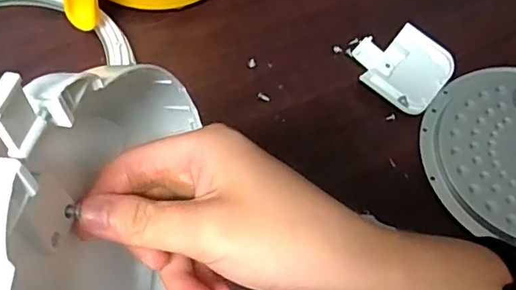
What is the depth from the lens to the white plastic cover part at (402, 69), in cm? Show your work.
Edges: (364, 37), (438, 94)
Actual size across the view ≈ 8.0 cm
Size in pixels = √((438 − 364)² + (94 − 37)²) = 93 px
Focal length ≈ 530 px
Distance = focal length × actual size / size in pixels = 530 × 8.0 / 93 = 45.6 cm
